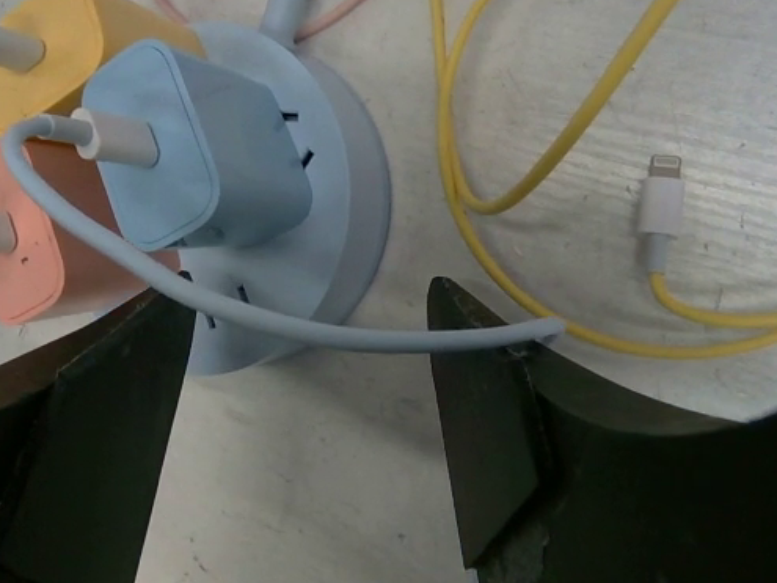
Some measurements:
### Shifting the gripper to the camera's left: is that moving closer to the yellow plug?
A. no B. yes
B

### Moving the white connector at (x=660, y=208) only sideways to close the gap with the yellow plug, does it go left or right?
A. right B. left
B

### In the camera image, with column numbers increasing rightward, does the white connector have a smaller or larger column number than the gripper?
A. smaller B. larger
B

